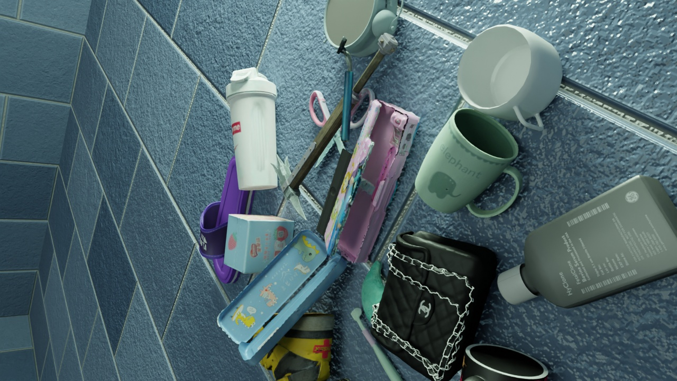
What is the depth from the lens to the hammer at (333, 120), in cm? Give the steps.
Edge pixels: (392, 36), (292, 189)
True size parallel to the image plane ≈ 28.1 cm
Size in pixels = √((392 − 292)² + (189 − 36)²) = 183 px
Focal length ≈ 490 px
Depth = focal length × true size ÷ size in pixels = 490 × 28.1 ÷ 183 = 75.2 cm
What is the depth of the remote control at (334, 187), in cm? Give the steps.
Edge pixels: (347, 150), (319, 234)
True size parallel to the image plane ≈ 13.8 cm
Size in pixels = √((347 − 319)² + (234 − 150)²) = 89 px
Depth = focal length × true size ÷ size in pixels = 490 × 13.8 ÷ 89 = 76.0 cm
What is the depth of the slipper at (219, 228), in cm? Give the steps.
Edge pixels: (235, 158), (215, 273)
True size parallel to the image plane ≈ 23.8 cm
Size in pixels = √((235 − 215)² + (273 − 158)²) = 117 px
Depth = focal length × true size ÷ size in pixels = 490 × 23.8 ÷ 117 = 99.7 cm
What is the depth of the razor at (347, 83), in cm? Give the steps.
Edge pixels: (343, 37), (348, 140)
True size parallel to the image plane ≈ 14.7 cm
Size in pixels = √((348 − 343)² + (140 − 37)²) = 103 px
Depth = focal length × true size ÷ size in pixels = 490 × 14.7 ÷ 103 = 69.9 cm
